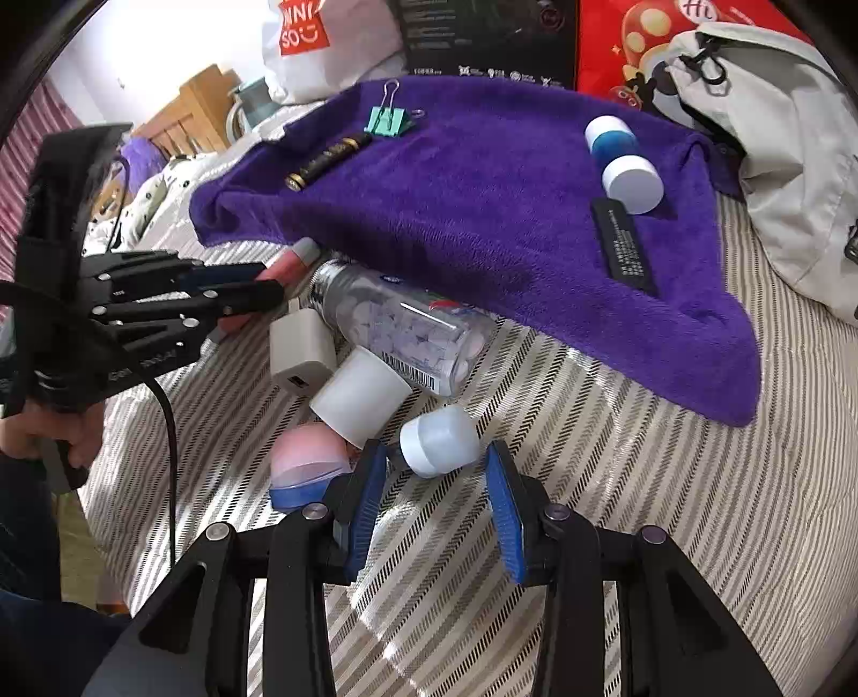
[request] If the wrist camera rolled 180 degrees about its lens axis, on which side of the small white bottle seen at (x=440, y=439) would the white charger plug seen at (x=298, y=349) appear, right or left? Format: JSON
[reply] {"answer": "right"}
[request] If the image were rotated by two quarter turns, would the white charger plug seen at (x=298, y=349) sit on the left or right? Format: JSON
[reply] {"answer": "right"}
